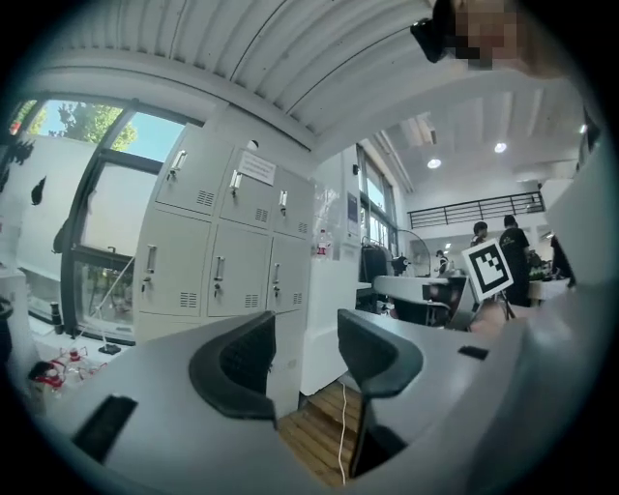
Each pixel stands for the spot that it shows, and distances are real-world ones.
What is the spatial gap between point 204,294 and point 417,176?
6882 millimetres

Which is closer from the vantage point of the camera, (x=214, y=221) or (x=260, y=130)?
(x=214, y=221)

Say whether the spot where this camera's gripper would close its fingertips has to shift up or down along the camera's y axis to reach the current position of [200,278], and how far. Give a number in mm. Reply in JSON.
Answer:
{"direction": "down", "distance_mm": 89}

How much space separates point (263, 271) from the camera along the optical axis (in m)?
0.714

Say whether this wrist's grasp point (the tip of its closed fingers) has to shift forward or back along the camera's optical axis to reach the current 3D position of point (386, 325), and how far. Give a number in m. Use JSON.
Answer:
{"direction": "back", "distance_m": 0.044}

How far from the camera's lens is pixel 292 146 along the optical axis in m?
1.441

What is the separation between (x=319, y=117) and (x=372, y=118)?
0.646 meters

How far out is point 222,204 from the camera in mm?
583

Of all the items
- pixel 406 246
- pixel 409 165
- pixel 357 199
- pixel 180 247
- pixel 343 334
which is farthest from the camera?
pixel 406 246

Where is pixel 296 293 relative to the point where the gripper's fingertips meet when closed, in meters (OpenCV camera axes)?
(-0.083, 0.244, 0.742)

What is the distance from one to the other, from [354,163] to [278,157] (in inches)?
72.96

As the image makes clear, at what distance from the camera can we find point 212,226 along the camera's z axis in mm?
550

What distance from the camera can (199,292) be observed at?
502 mm

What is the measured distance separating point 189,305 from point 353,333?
0.673m

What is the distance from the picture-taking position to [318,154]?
1716mm

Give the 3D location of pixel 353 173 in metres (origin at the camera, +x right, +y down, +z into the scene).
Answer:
(0.824, -1.309, 2.478)

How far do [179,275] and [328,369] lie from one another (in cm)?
121.8

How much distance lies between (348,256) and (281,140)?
1753 mm

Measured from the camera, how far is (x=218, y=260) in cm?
56.5

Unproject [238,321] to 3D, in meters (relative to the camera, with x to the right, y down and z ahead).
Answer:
(-0.040, 0.044, 0.073)

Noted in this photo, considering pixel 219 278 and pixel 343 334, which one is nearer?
pixel 343 334

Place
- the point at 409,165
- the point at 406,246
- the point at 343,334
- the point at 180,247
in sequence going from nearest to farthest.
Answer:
1. the point at 343,334
2. the point at 180,247
3. the point at 409,165
4. the point at 406,246

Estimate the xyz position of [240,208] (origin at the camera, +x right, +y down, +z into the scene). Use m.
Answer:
(-0.322, -0.169, 0.639)

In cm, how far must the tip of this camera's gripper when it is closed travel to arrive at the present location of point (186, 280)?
62.2

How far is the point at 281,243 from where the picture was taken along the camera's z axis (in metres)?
0.803

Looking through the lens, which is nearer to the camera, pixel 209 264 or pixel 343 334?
pixel 343 334

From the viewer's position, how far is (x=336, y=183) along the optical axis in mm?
2016
